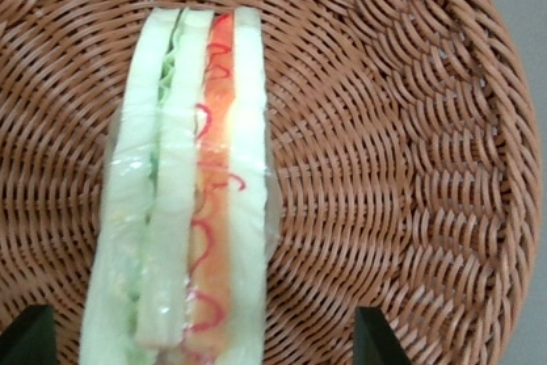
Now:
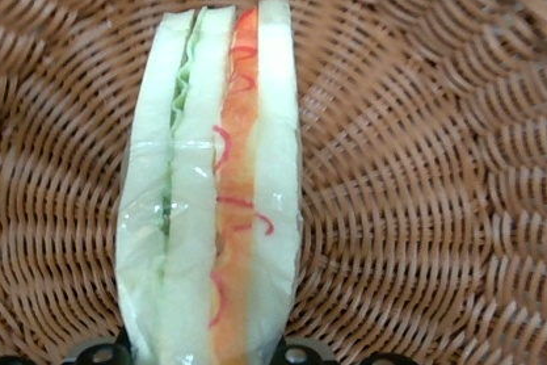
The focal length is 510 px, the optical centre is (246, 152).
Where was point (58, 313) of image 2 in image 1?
[8, 258]
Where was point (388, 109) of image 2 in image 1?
[344, 107]
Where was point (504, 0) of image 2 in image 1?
[452, 29]
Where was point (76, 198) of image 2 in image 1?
[47, 148]
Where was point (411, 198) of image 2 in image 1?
[352, 187]
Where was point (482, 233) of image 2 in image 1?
[404, 225]
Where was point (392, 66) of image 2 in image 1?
[351, 71]
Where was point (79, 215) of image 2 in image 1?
[47, 165]
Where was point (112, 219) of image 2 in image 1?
[81, 171]
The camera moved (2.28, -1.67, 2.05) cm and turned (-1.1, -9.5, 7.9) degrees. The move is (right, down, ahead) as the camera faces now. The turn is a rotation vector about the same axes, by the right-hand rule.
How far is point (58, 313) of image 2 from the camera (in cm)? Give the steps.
Same point in image 1: (8, 258)
Lens distortion: small
With the camera's turn undone = (8, 258) rotated by (1.1, 9.5, -7.9) degrees = (120, 266)
Disparity in x = 120 − 58 = 62 px
Pixels from centre = 120 − 246 = -126 px
Depth = (focal length × move right − pixels from centre × move ahead) ÷ disparity = (510 × 2.28 − (-126) × 2.05) ÷ 62 = (1162.8 − (-258.3)) ÷ 62 = 1421.1 ÷ 62 = 22.9 cm
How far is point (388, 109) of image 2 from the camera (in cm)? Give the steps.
Same point in image 1: (344, 107)
Lens distortion: small
With the camera's turn undone = (344, 107) rotated by (1.1, 9.5, -7.9) degrees = (427, 75)
Disparity in x = 427 − 388 = 39 px
Pixels from centre = 427 − 246 = 181 px
Depth = (focal length × move right − pixels from centre × move ahead) ÷ disparity = (510 × 2.28 − 181 × 2.05) ÷ 39 = (1162.8 − 371.05) ÷ 39 = 791.75 ÷ 39 = 20.3 cm
